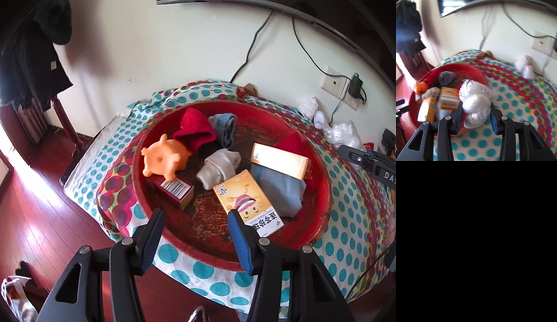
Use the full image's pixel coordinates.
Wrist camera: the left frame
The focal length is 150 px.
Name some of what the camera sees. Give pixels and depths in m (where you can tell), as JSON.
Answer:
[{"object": "wooden floor", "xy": [37, 222]}, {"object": "blue-grey cloth", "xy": [282, 195], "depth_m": 0.183}, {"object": "small dark red box", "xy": [176, 191], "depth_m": 0.185}, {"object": "orange box", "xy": [279, 159], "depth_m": 0.187}, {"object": "red cloth", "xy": [195, 131], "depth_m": 0.208}, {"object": "grey rolled sock", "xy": [220, 167], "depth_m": 0.197}]

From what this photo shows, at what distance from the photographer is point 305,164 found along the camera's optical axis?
0.159 m

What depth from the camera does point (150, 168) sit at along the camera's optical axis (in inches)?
7.32

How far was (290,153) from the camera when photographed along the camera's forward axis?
17.4 centimetres

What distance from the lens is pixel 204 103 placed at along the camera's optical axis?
0.310 m

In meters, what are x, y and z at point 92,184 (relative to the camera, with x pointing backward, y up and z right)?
(-0.398, -0.042, -0.323)

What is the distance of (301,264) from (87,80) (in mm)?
1087

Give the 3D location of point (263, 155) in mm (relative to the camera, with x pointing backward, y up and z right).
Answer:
(-208, 22, 100)

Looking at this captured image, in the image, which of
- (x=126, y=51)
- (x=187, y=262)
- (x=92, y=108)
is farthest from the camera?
(x=92, y=108)

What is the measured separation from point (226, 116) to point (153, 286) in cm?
80.1

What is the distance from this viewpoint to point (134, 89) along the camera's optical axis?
60.3cm

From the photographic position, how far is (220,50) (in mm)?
370

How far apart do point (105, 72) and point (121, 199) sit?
0.739 metres

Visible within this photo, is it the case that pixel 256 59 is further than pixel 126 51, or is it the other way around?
pixel 126 51

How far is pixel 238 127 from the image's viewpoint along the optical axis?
0.320 meters

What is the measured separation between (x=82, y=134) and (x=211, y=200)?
1.523 metres

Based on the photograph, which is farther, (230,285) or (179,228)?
(179,228)

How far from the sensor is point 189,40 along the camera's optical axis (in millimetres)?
369
